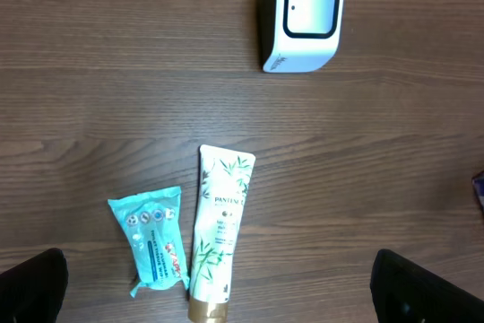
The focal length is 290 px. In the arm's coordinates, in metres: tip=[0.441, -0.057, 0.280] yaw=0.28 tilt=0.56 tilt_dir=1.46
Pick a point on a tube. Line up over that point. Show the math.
Tube: at (226, 164)
Spot straight below the gripper: (164, 202)
Gap right in the image ≈ 0.077 m
Gap up in the image ≈ 0.048 m
Image right, in the arm's axes = (cos(yaw), sin(yaw)) = (cos(0.28), sin(0.28)) = (0.961, 0.276)
Image up, in the arm's axes = (-sin(yaw), cos(yaw)) = (-0.276, 0.961)
Move = gap right × image right + gap up × image up = 0.077 × (0.961, 0.276) + 0.048 × (-0.276, 0.961) = (0.061, 0.067) m
Target = tip + move = (0.441, -0.057) + (0.061, 0.067) = (0.502, 0.010) m
Distance to move = √(0.061² + 0.067²) = 0.091 m
Lined up already (within 0.02 m)? 0.091 ≥ 0.02, so no
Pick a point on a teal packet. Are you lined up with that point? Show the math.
Teal packet: at (146, 211)
Spot straight below the gripper: (164, 202)
Gap right in the image ≈ -0.021 m
Gap up in the image ≈ -0.011 m
Image right, in the arm's axes = (cos(yaw), sin(yaw)) = (cos(0.28), sin(0.28)) = (0.961, 0.276)
Image up, in the arm's axes = (-sin(yaw), cos(yaw)) = (-0.276, 0.961)
Move = gap right × image right + gap up × image up = -0.021 × (0.961, 0.276) + (-0.011) × (-0.276, 0.961) = (-0.017, -0.016) m
Target = tip + move = (0.441, -0.057) + (-0.017, -0.016) = (0.424, -0.073) m
Distance to move = √((-0.017)² + (-0.016)²) = 0.023 m
Lined up (within 0.02 m)? 0.023 ≥ 0.02, so no
